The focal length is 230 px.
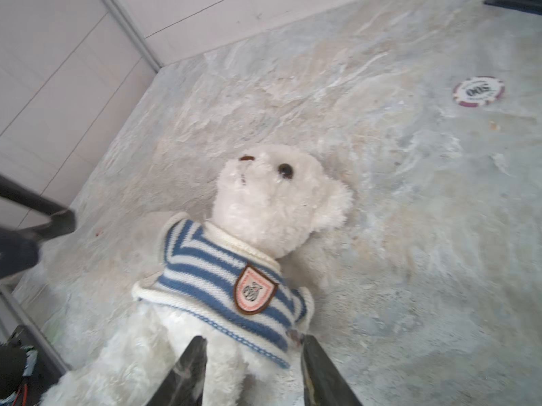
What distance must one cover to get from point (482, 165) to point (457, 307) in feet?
0.42

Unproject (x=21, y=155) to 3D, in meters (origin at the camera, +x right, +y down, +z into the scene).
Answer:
(-0.603, -0.110, 0.500)

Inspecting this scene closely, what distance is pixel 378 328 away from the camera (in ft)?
0.65

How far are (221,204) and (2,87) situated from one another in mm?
662

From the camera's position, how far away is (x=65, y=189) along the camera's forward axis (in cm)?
57.8

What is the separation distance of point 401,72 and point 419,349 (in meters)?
0.31

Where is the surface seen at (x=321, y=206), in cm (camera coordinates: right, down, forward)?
(4.8, 0.5, 23.4)

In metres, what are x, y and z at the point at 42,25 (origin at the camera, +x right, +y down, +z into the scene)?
(-0.550, -0.402, 0.526)

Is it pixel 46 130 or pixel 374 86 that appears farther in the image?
pixel 46 130

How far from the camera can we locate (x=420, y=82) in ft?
1.02

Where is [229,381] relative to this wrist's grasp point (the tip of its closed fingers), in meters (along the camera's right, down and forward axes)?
(-0.021, 0.070, 0.072)

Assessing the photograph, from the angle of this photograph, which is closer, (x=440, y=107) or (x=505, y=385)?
(x=505, y=385)

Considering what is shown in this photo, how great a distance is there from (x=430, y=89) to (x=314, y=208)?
20.7 cm

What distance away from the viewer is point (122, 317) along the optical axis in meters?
0.30

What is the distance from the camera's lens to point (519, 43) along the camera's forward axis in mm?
288

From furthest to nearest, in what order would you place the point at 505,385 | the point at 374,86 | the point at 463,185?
the point at 374,86 > the point at 463,185 > the point at 505,385

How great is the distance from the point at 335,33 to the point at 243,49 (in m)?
0.21

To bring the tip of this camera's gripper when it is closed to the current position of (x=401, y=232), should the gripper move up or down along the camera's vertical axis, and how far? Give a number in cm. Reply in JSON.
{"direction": "up", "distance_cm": 2.9}

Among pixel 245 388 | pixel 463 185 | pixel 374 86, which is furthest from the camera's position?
pixel 374 86

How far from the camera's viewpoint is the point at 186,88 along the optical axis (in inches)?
22.13

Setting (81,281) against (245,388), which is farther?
(81,281)

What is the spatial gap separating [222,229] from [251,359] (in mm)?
101

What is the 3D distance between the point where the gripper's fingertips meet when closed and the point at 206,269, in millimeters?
105

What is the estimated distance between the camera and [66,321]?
0.33 metres

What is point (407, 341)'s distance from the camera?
189 millimetres

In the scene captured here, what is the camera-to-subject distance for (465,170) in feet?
0.79

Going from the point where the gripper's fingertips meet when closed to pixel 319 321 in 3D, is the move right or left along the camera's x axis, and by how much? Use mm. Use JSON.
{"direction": "right", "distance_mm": 55}
